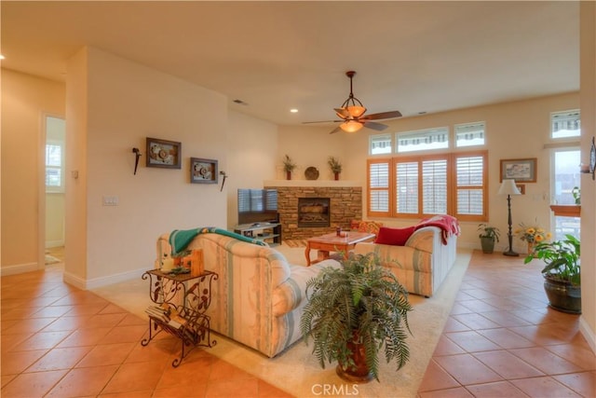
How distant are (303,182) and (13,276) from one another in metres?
5.46

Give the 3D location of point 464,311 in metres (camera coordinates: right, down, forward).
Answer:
(1.67, 1.13, 2.86)

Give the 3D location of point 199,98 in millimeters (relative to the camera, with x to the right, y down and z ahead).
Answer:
(-1626, -1664, 4699)

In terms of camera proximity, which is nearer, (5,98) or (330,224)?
(5,98)

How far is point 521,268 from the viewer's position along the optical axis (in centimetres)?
443

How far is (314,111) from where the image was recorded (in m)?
6.14

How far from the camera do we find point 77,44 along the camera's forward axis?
3.36 m

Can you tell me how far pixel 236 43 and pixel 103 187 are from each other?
2413mm

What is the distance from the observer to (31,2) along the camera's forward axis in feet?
8.56

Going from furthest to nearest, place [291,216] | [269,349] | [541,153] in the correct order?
[291,216], [541,153], [269,349]

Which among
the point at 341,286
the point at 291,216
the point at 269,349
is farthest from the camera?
the point at 291,216

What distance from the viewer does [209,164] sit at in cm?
485

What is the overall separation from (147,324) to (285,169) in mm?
5356

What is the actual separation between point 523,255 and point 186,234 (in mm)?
6023

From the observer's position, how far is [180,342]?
7.46ft

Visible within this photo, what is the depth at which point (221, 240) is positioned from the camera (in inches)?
87.3

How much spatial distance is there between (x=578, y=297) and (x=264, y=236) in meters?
5.01

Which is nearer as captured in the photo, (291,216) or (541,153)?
(541,153)

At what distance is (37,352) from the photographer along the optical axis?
211 cm

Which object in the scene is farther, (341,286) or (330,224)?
(330,224)

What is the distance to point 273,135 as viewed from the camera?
7.37 m

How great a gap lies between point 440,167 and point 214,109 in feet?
16.4

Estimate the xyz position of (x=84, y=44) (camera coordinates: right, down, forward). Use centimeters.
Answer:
(-253, -183, 337)
